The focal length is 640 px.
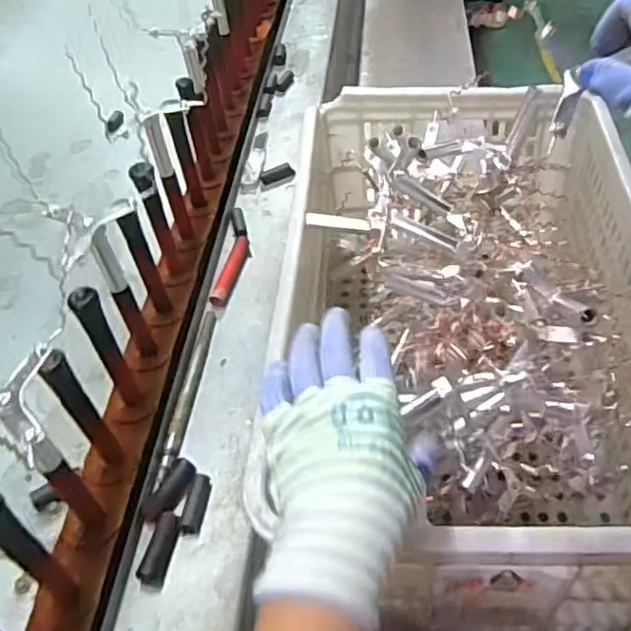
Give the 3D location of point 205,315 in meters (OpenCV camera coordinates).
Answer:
(-0.112, -0.006, 0.696)

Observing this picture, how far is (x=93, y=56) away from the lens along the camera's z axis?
45.30 inches

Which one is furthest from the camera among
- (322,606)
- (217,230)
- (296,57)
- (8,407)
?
(296,57)

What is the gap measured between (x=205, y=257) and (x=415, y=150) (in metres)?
0.276

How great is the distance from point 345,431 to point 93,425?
279 millimetres

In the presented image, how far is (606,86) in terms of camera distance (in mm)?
325

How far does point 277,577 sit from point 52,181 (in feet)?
2.256

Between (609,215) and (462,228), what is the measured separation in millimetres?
179

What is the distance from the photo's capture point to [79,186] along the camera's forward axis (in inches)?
33.91

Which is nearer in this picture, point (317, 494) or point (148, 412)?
point (317, 494)

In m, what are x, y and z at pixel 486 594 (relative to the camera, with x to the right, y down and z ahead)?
(0.145, 0.225, 0.572)

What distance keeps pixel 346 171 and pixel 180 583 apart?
1.685ft

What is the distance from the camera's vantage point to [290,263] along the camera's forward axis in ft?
1.938

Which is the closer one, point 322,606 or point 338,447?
point 322,606

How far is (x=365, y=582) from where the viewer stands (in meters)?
0.325

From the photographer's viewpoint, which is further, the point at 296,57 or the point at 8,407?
the point at 296,57

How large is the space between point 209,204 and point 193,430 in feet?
0.926

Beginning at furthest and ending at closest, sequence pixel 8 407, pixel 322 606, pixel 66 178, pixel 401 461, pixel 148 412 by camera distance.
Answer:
pixel 66 178 → pixel 148 412 → pixel 8 407 → pixel 401 461 → pixel 322 606

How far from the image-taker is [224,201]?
2.584 feet

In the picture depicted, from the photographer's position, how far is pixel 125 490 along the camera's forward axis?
22.43 inches

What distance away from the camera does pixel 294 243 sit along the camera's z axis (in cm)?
61.1

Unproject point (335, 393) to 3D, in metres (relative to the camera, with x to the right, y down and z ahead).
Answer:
(0.014, 0.043, 0.391)

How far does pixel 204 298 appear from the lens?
0.709 metres
